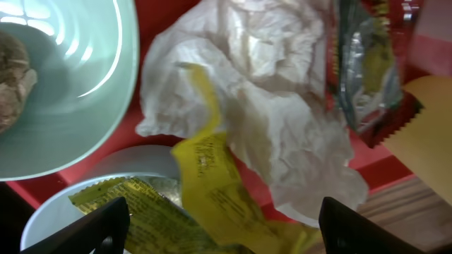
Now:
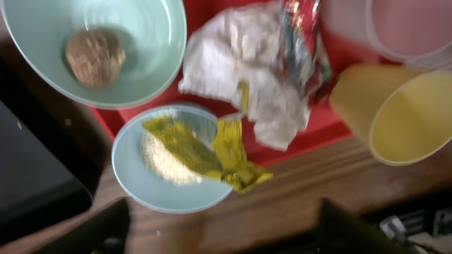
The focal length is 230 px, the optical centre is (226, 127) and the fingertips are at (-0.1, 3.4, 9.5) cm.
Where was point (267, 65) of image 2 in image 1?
[292, 88]
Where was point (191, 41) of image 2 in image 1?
[156, 48]
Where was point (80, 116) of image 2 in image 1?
out of view
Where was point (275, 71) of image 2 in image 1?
[308, 97]
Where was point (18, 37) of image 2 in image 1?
out of view
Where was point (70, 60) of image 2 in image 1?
out of view
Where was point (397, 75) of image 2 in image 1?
out of view
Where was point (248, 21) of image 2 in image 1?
[264, 10]
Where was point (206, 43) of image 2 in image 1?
[184, 49]
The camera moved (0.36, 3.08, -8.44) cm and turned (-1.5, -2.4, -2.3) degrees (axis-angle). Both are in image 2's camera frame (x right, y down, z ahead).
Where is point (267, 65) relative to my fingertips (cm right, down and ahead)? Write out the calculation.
Match in image 1: (292, 88)
Lens distortion: small
Without the rotation = (292, 88) rotated by (1.5, 2.4, 2.3) degrees = (305, 84)
Shift in x = 305 - 267 = 38 px
Pixels from centre = 305 - 226 = 79 px
Depth = (focal length × move right - pixels from centre × move ahead) / shift = (230 × 0.36 - 79 × (-8.44)) / 38 = (82.8 - (-666.76)) / 38 = 749.56 / 38 = 19.7 cm
Right of the camera = (x - centre x) × depth / focal length = (267 - 226) × 19.7 / 230 = 3.5 cm
Down from the camera = (y - centre y) × depth / focal length = (65 - 127) × 19.7 / 230 = -5.3 cm
Offset = (right, down, depth) - fingertips = (3.5, -5.3, 19.7) - (-0.1, 3.4, 9.5) = (3.6, -8.7, 10.2) cm
If I closed now, would that point be between the fingertips? no
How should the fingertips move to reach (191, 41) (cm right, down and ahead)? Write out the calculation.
Match in image 1: (156, 48)
Lens distortion: small
Without the rotation = (156, 48) rotated by (1.5, 2.4, 2.3) degrees = (169, 40)
Shift in x = 169 - 191 = -22 px
Pixels from centre = 169 - 226 = -57 px
Depth = (focal length × move right - pixels from centre × move ahead) / shift = (230 × 0.36 - (-57) × (-8.44)) / (-22) = (82.8 - 481.08) / (-22) = -398.28 / (-22) = 18.1 cm
Right of the camera = (x - centre x) × depth / focal length = (191 - 226) × 18.1 / 230 = -2.8 cm
Down from the camera = (y - centre y) × depth / focal length = (41 - 127) × 18.1 / 230 = -6.8 cm
Offset = (right, down, depth) - fingertips = (-2.8, -6.8, 18.1) - (-0.1, 3.4, 9.5) = (-2.7, -10.2, 8.6) cm
If I closed now, would that point be between the fingertips? no
